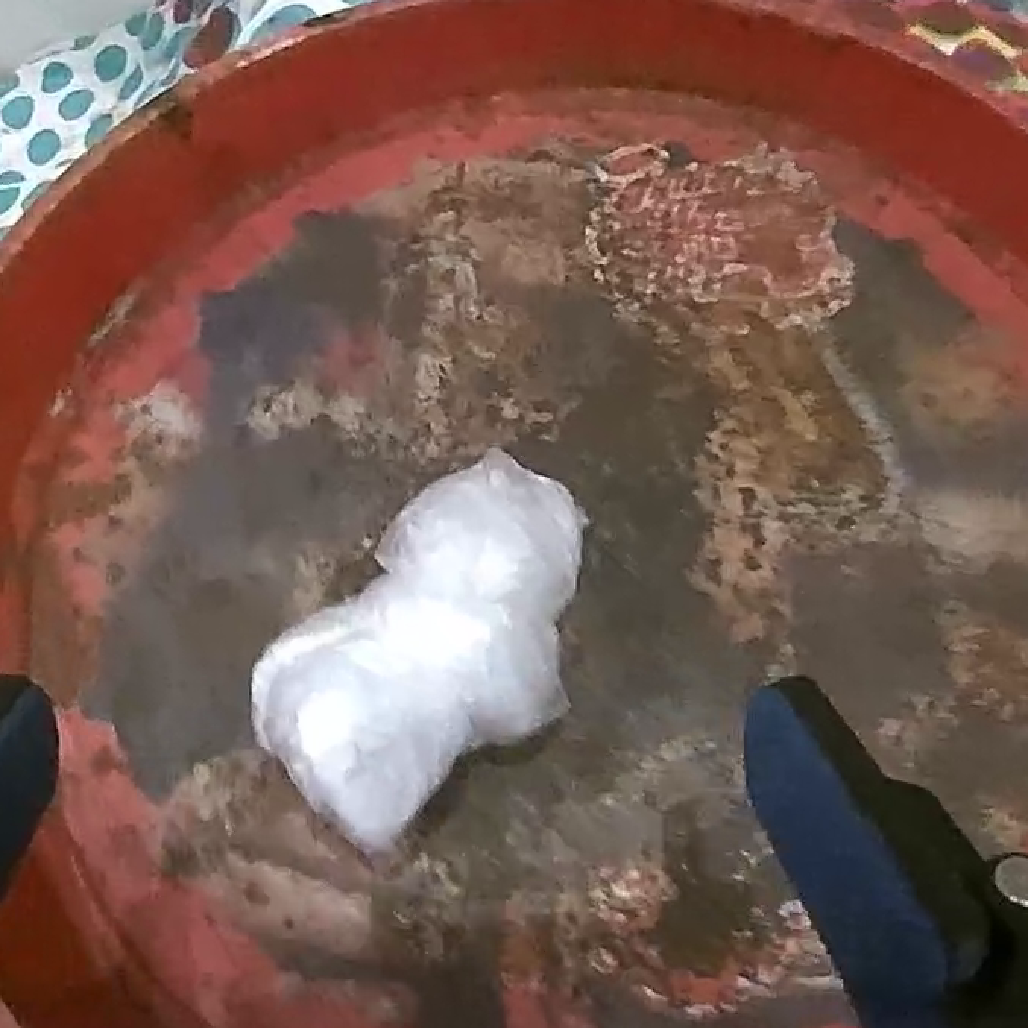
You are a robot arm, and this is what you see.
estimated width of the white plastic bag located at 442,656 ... 39 mm
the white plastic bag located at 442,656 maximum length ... 68 mm
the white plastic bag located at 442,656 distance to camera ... 155 mm
